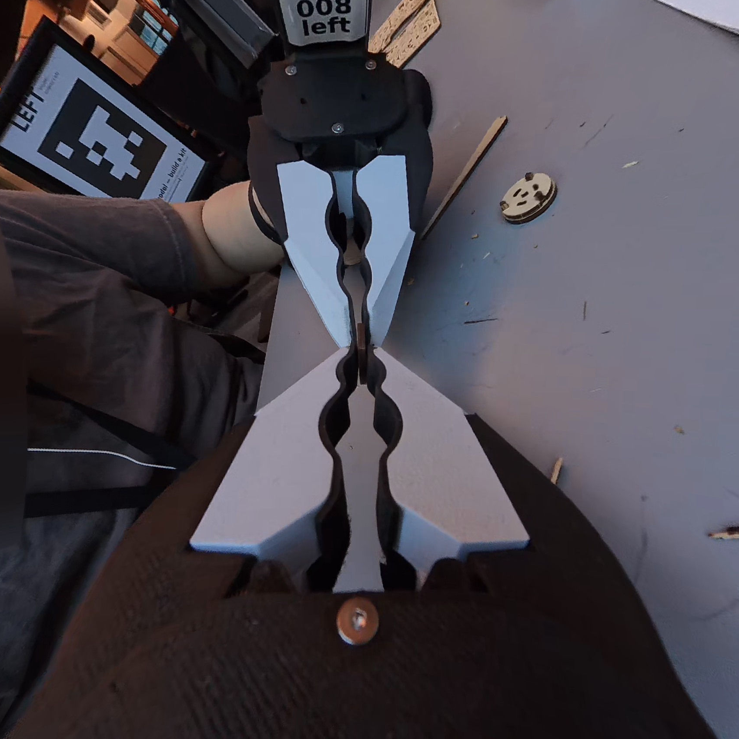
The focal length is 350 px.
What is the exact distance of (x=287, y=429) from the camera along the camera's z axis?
0.090 metres

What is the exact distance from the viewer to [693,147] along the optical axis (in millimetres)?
139

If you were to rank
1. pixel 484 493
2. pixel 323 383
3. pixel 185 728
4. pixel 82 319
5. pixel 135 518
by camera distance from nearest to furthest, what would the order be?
pixel 185 728 < pixel 484 493 < pixel 323 383 < pixel 135 518 < pixel 82 319

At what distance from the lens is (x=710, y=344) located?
111 millimetres

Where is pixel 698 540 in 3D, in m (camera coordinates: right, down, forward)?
(0.089, 0.046, 0.095)

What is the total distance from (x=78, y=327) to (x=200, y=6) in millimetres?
664

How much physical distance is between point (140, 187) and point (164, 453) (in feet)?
2.190

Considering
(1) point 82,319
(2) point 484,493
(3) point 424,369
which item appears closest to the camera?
(2) point 484,493

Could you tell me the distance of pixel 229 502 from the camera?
0.071m

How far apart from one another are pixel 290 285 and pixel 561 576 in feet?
1.090

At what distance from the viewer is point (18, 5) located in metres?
3.780

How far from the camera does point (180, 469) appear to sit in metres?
0.287

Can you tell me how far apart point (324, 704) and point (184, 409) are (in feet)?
1.073

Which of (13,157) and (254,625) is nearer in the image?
(254,625)

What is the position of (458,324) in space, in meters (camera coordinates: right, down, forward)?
(0.046, -0.023, 0.184)

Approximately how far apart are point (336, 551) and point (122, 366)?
0.839 feet

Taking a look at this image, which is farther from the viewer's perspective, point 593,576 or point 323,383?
point 323,383

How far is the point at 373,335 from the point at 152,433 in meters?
0.233

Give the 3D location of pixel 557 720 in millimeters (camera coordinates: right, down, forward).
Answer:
(22, 42, 41)

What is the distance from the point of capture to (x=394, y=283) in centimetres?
16.3

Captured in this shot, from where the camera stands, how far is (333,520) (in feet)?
0.237

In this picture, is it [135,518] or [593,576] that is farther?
[135,518]

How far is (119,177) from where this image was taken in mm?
678
